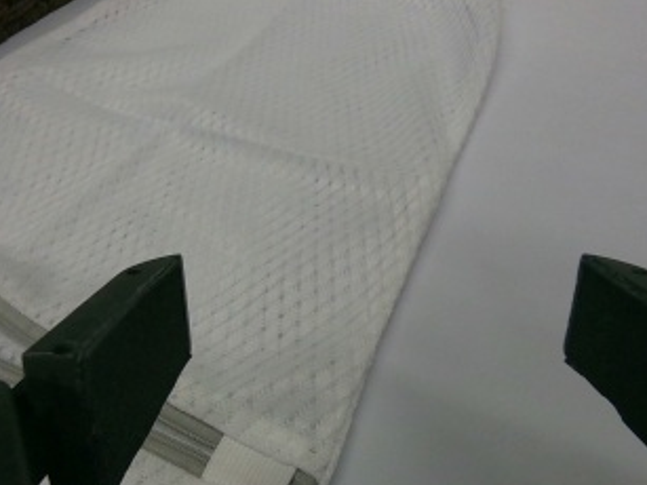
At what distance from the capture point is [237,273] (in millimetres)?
174

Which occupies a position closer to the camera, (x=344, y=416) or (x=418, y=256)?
(x=344, y=416)

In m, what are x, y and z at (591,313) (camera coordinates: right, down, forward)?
(0.053, 0.014, 0.089)

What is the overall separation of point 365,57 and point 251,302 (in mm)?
168

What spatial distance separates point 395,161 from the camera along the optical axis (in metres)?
0.207

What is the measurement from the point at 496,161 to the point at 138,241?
0.517ft

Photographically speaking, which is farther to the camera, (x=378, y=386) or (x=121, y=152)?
(x=121, y=152)

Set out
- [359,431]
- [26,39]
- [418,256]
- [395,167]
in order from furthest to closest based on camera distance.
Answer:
[26,39]
[395,167]
[418,256]
[359,431]

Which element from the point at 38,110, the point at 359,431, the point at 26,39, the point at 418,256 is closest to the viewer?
the point at 359,431

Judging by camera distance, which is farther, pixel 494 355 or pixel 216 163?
pixel 216 163

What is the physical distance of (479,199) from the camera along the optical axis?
19.0 cm

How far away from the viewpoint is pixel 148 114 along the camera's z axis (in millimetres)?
242

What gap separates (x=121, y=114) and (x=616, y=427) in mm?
253

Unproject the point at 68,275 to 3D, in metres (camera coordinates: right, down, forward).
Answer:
(-0.098, 0.013, 0.178)

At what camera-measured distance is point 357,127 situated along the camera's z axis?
22.4cm

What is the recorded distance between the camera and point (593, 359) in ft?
0.291

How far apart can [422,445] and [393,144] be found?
0.134 meters

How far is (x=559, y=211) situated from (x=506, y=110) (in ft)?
0.224

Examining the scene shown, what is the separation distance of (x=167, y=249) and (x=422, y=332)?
0.103 metres

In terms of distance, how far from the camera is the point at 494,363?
0.473ft

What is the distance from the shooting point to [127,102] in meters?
0.251

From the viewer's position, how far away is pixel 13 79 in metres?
0.270

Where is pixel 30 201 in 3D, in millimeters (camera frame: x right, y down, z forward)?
(-131, -18, 207)
